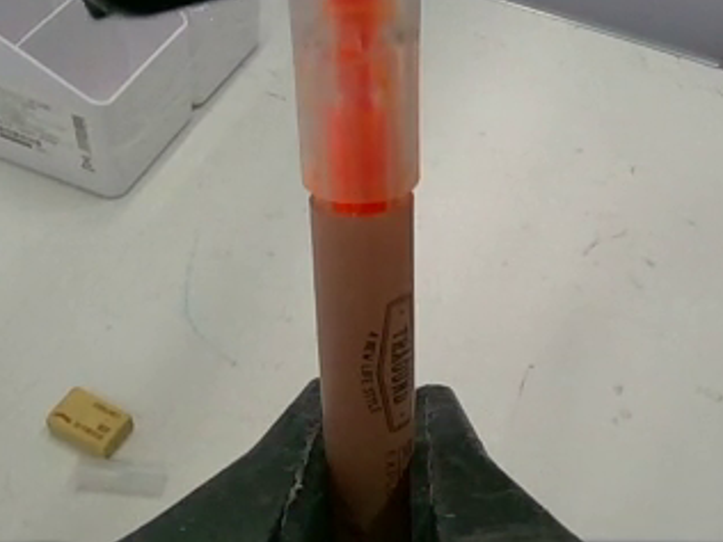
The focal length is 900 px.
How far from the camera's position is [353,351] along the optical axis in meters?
0.099

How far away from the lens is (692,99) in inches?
25.54

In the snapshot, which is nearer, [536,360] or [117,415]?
[117,415]

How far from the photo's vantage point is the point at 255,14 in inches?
24.31

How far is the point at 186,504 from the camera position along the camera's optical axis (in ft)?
0.310

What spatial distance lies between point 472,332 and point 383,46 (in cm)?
41.1

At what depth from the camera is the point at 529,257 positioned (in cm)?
53.0

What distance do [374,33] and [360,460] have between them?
0.049 metres

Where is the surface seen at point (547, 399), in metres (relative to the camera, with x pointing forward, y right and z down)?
(0.463, 0.098, 0.067)

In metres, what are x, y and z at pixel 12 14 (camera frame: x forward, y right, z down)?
(0.536, -0.201, -0.148)

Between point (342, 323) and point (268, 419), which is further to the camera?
point (268, 419)

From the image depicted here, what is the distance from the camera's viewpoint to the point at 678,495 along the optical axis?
0.431 meters

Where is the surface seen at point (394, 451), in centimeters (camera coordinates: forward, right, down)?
(10.5, 0.4, 2.1)

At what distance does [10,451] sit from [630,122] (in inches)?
17.63

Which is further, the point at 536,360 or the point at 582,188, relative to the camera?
the point at 582,188

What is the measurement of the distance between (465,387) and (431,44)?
0.984ft

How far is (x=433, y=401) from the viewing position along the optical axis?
131mm

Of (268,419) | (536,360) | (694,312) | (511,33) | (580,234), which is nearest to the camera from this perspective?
(268,419)

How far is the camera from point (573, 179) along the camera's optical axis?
578 mm

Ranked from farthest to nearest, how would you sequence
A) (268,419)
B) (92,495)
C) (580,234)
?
1. (580,234)
2. (268,419)
3. (92,495)

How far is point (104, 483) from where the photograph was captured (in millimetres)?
412

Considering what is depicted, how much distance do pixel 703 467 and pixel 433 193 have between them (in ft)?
0.745
